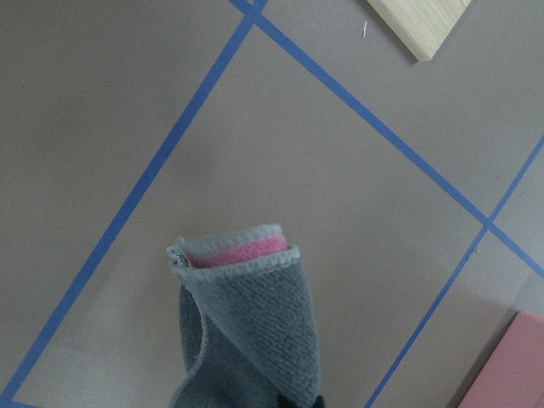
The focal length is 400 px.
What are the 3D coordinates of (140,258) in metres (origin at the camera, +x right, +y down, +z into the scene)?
(-0.116, 0.046, 0.348)

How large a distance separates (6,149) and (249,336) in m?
0.24

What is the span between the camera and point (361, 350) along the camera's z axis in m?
0.48

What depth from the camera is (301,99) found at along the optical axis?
1.201 feet

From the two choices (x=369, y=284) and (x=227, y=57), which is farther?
(x=369, y=284)

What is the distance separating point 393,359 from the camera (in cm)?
51.0

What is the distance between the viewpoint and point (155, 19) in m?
0.30

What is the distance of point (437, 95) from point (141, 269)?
0.35m

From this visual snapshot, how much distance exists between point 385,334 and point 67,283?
36.4cm

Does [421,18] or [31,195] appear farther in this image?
[421,18]

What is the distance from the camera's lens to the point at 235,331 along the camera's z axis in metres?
0.16

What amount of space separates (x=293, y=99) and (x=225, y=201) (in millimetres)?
112

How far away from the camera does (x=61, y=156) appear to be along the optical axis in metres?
0.30

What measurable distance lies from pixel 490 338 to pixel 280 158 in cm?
44.5

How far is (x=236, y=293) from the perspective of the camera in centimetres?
15.7

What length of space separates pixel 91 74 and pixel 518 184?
508mm

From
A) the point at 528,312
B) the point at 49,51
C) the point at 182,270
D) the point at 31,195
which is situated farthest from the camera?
the point at 528,312

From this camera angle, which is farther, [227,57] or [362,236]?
[362,236]

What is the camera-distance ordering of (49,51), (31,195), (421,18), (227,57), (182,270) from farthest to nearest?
(421,18)
(227,57)
(31,195)
(49,51)
(182,270)

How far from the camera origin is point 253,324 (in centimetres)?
16.0

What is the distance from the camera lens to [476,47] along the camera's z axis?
42.6 cm

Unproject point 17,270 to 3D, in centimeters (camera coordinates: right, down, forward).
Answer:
(-20.3, 5.1, 31.3)

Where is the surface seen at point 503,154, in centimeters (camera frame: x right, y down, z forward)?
(28.5, -6.4, 48.7)
